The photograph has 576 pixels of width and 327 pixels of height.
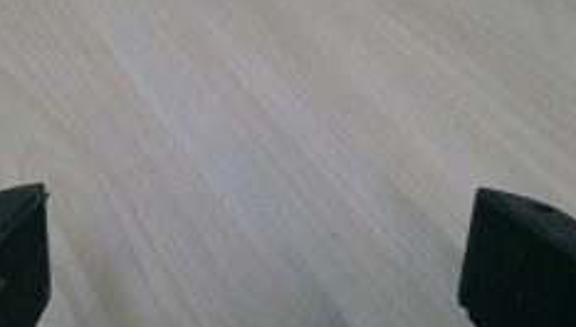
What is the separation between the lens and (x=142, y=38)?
0.17 metres

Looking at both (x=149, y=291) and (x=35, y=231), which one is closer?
(x=35, y=231)

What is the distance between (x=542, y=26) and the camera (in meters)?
0.20

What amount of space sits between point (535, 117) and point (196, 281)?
0.376 ft

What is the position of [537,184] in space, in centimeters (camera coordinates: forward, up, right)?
(16.2, -0.6, 6.8)

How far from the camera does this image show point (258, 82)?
0.546ft

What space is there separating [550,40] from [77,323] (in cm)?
17.5

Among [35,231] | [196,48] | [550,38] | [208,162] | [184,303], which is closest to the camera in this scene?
[35,231]

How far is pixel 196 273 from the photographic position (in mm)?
130

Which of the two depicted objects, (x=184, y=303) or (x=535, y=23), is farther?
(x=535, y=23)

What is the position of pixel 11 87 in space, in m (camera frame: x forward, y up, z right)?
(0.151, 0.023, -0.083)

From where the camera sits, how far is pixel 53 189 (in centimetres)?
13.6

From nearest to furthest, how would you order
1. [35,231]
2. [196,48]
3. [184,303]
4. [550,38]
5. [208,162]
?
[35,231] → [184,303] → [208,162] → [196,48] → [550,38]

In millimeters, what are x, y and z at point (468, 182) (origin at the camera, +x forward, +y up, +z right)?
(159, -5, 49)

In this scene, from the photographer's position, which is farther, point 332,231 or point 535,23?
point 535,23

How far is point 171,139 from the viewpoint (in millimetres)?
150

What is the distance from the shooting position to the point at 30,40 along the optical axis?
162mm

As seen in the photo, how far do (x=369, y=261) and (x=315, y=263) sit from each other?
0.01 m

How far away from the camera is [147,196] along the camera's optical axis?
0.14 metres

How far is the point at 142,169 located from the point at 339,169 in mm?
55

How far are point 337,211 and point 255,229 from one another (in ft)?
0.07

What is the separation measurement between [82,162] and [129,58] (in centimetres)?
4.0

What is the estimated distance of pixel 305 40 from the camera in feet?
0.59
